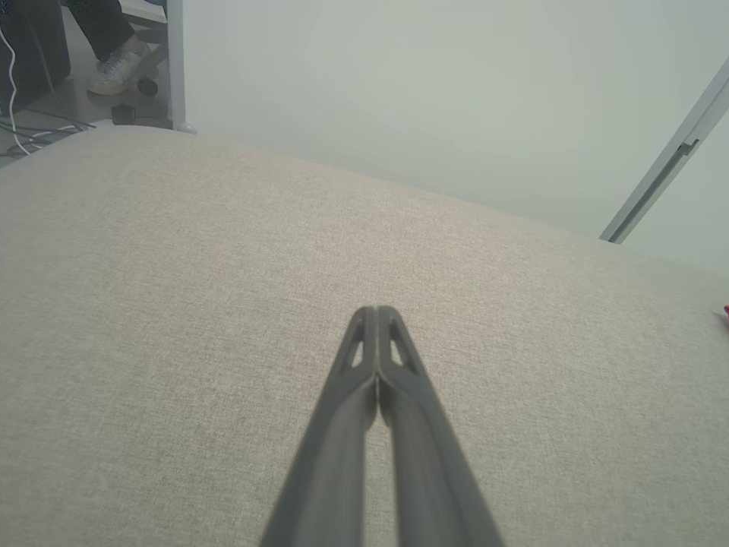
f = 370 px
Query: I'm trying to tell which is farther from the camera, the surface at (345,157) or the surface at (193,448).
Result: That's the surface at (345,157).
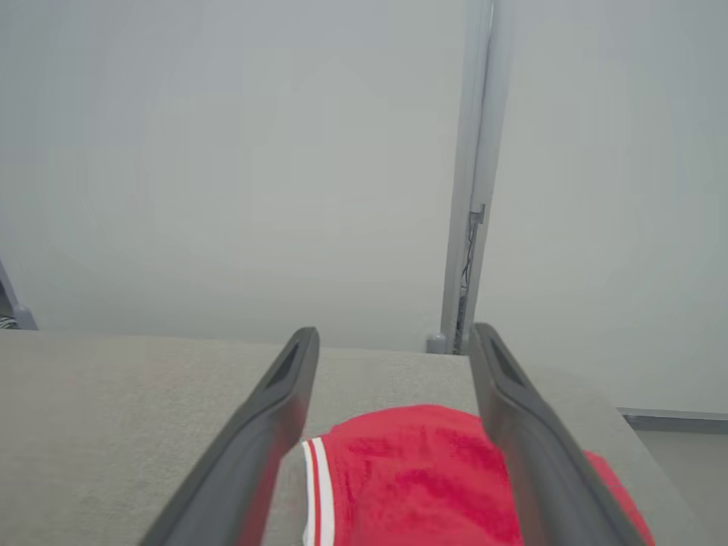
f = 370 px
Query: I'm trying to tell which is farther from the camera, the surface at (298,276) or the surface at (530,505).
Result: That's the surface at (298,276).
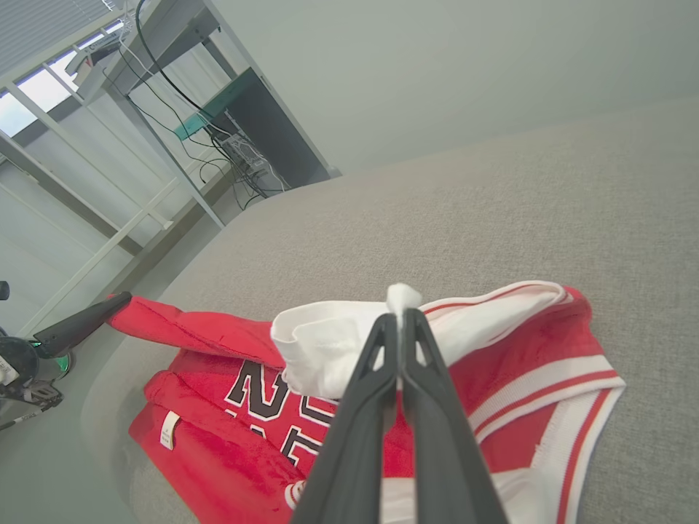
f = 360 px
Query: I'm trying to tell which is farther from the camera, the surface at (245,111) or the surface at (583,504).
Result: That's the surface at (245,111).
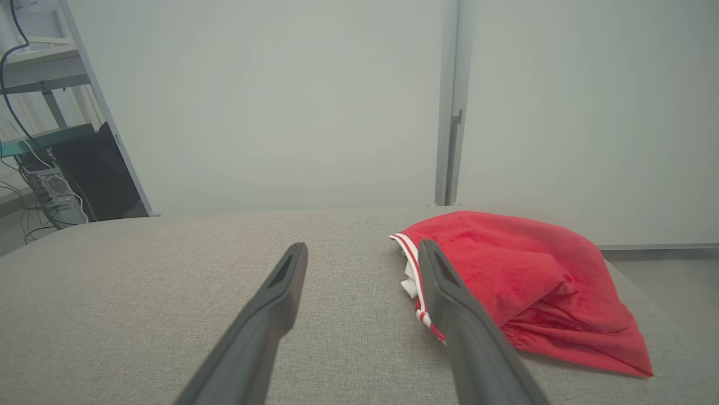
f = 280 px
Query: I'm trying to tell which is farther from the camera, the surface at (637,157) or the surface at (92,238).
Result: That's the surface at (637,157).
